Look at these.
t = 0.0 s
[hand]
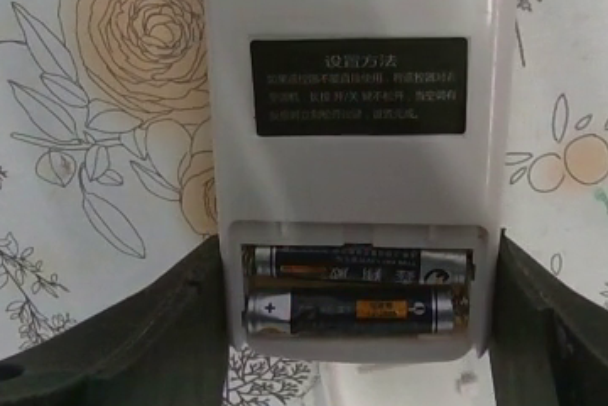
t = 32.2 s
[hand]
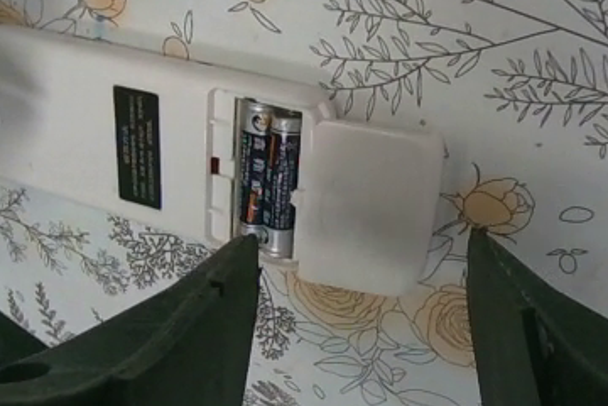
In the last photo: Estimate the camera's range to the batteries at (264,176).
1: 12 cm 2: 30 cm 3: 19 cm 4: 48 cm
3: 19 cm

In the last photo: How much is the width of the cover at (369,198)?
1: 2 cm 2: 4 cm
2: 4 cm

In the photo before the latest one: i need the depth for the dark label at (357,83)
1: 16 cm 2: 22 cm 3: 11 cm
3: 11 cm

